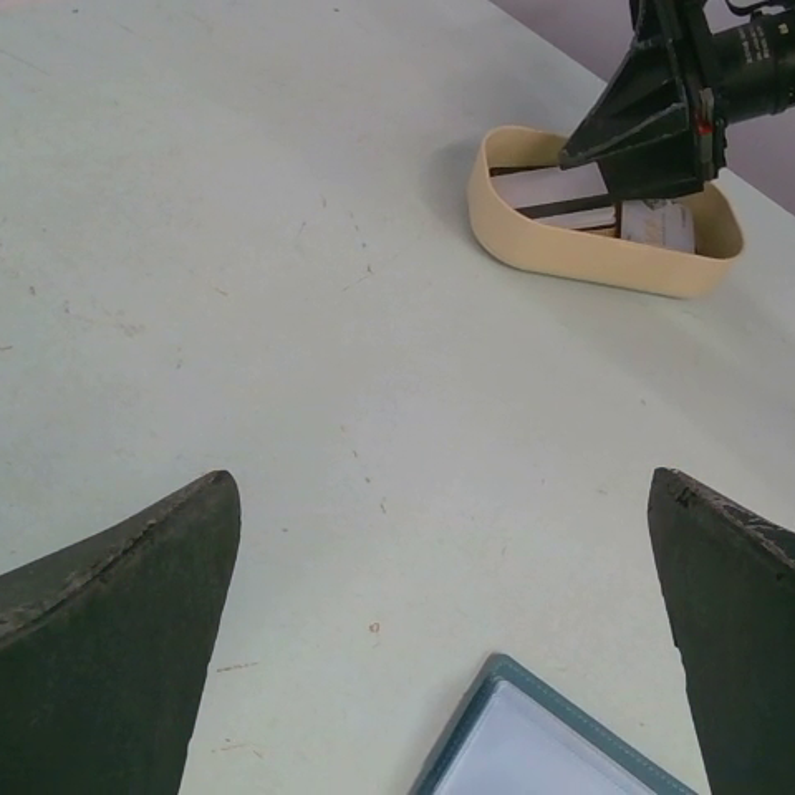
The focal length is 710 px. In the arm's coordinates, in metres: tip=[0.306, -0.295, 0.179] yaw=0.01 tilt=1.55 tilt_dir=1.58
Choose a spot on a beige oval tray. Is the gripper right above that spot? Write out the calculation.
Beige oval tray: pixel (547, 249)
Where the gripper would land: (325, 704)
Offset right in the picture ≈ 0.103 m
Offset up in the picture ≈ 0.265 m
Picture right, in the arm's axes = (cos(yaw), sin(yaw)) = (cos(0.01), sin(0.01)) = (1.000, 0.010)
Picture up, in the arm's axes = (-sin(yaw), cos(yaw)) = (-0.010, 1.000)
Move = offset right · picture right + offset up · picture up = 0.103 · (1.000, 0.010) + 0.265 · (-0.010, 1.000) = (0.100, 0.266) m
New position = tip + move = (0.306, -0.295) + (0.100, 0.266) = (0.406, -0.029) m
Length of the move = √(0.100² + 0.266²) = 0.284 m
Lined up (within 0.02 m)? 0.284 ≥ 0.02, so no
